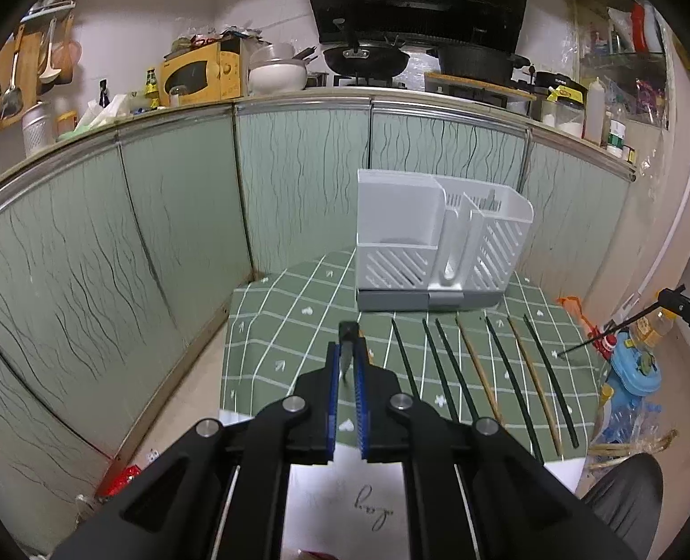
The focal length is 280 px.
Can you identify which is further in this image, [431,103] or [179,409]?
[179,409]

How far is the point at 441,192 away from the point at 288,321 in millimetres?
263

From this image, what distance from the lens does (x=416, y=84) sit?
100.2 centimetres

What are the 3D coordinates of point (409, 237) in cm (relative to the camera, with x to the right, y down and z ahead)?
(8.4, -5.6, 34.6)

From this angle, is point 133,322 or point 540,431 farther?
point 133,322

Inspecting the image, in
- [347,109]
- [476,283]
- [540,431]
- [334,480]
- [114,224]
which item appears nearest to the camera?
[334,480]

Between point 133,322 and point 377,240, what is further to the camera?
point 133,322

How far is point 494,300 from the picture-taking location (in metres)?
0.389

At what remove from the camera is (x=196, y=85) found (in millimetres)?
806

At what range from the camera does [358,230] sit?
1.151 feet

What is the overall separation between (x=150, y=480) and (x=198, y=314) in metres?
0.871

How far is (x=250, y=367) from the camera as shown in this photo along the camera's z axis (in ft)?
1.026

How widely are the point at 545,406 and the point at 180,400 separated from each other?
918mm

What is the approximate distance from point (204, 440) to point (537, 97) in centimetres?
123.4

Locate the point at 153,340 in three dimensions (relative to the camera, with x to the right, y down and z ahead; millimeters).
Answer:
(-521, 162, 602)

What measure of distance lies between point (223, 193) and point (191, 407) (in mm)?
692

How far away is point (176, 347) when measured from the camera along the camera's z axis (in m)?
0.704

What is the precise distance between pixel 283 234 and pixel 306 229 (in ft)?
0.314

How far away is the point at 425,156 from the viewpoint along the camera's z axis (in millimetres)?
691

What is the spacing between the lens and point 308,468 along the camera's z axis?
0.710 feet

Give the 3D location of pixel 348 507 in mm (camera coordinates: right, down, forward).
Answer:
(4, 201, 182)

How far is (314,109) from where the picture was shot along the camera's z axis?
0.684 meters

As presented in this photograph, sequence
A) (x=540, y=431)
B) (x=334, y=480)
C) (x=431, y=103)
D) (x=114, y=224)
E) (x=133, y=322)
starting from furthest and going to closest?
(x=431, y=103) → (x=133, y=322) → (x=114, y=224) → (x=540, y=431) → (x=334, y=480)
